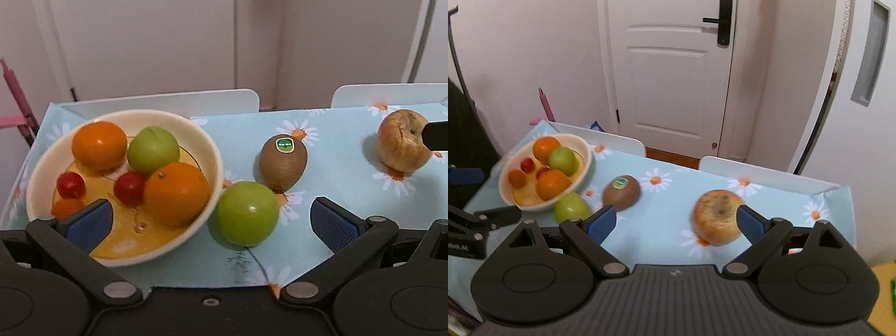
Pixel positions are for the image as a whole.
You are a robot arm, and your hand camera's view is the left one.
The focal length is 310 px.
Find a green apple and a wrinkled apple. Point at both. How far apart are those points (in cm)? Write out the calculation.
Green apple: pixel (247, 213), depth ≈ 23.7 cm
Wrinkled apple: pixel (403, 140), depth ≈ 28.1 cm
Offset in the image plane ≈ 18.2 cm
Depth offset = 28.1 − 23.7 = 4.4 cm
Distance = √(offset in the image plane² + depth offset²) = √(18.2² + 4.4²) = 18.7 cm
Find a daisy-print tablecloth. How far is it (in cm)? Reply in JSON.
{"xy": [340, 167], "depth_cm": 32.4}
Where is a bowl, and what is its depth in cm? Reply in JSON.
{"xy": [215, 152], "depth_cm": 30.3}
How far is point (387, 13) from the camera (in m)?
0.478
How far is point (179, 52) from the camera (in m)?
1.264
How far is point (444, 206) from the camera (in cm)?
26.8
